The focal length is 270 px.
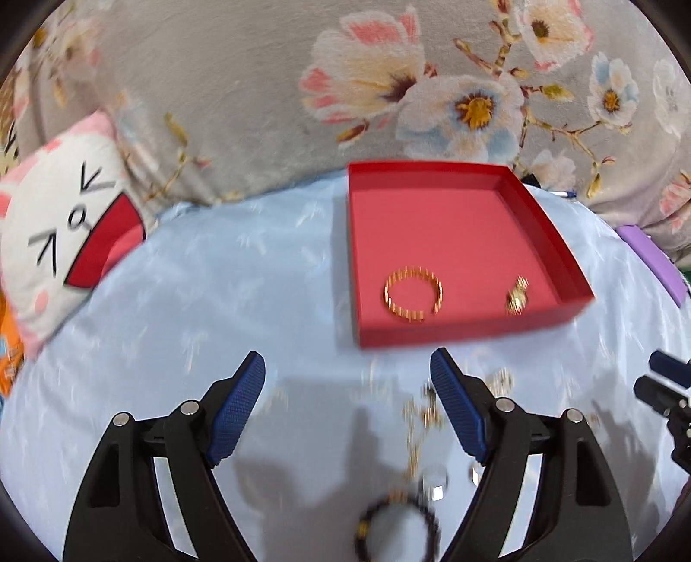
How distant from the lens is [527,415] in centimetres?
6.1

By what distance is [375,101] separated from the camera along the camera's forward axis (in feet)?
1.04

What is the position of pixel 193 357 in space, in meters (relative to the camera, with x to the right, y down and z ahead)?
(-0.146, 0.074, 0.217)

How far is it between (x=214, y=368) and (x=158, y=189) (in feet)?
1.36

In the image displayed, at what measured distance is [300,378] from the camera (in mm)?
203

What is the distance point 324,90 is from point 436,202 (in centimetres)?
22.4

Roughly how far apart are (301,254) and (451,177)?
23.9cm

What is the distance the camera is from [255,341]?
230 millimetres

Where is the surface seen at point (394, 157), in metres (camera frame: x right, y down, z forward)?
(0.080, -0.202, 0.399)

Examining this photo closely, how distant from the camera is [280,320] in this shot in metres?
0.25

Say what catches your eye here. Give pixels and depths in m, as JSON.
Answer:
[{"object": "pale blue bedspread", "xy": [216, 281], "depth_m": 0.285}]

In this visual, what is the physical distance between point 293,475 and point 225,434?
113 mm

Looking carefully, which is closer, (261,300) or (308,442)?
(308,442)

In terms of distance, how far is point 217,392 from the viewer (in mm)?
79

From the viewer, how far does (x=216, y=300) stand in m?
0.27

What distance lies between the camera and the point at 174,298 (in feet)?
0.90

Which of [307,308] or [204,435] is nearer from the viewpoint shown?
[204,435]
